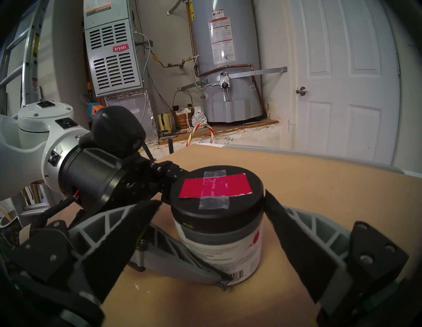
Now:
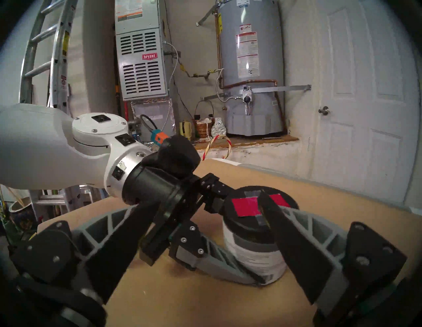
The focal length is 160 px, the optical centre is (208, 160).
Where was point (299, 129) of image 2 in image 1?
[278, 112]
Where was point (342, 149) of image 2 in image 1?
[322, 126]
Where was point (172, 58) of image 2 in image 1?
[144, 48]
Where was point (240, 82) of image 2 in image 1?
[217, 68]
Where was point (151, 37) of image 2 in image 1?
[121, 28]
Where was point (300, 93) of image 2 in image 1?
[277, 76]
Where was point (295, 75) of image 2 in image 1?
[270, 58]
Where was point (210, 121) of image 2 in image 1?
[189, 110]
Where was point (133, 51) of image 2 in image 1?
[103, 44]
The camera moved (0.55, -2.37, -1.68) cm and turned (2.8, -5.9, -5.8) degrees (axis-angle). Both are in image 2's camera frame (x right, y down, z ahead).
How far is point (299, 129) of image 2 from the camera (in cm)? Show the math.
Same point in image 1: (278, 112)
Lens distortion: small
Corrected for the turn = (278, 112) rotated by (-2.8, 5.9, 5.8) degrees = (302, 126)
Disparity in x = 302 − 299 = 3 px, too small to triangulate
Estimated depth ≈ 145.6 cm
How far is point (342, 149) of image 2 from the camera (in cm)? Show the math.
Same point in image 1: (322, 126)
Lens distortion: too large to triangulate
Estimated depth ≈ 100.8 cm
